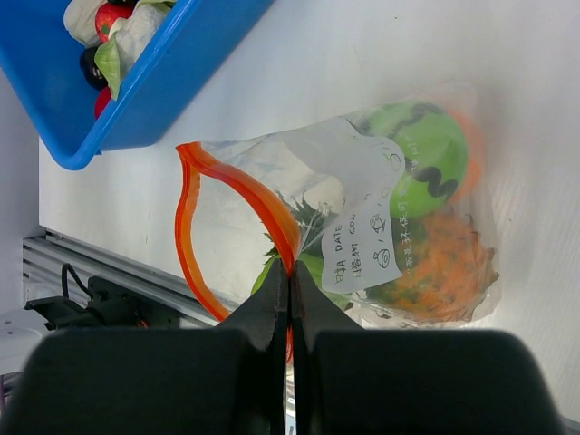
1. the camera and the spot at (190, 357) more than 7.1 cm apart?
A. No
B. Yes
A
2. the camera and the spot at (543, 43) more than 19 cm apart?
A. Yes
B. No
A
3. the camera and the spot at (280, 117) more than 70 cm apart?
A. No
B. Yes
A
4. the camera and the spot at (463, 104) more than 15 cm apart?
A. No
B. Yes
B
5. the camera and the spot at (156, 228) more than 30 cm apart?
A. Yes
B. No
A
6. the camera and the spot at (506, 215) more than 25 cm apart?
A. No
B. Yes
B
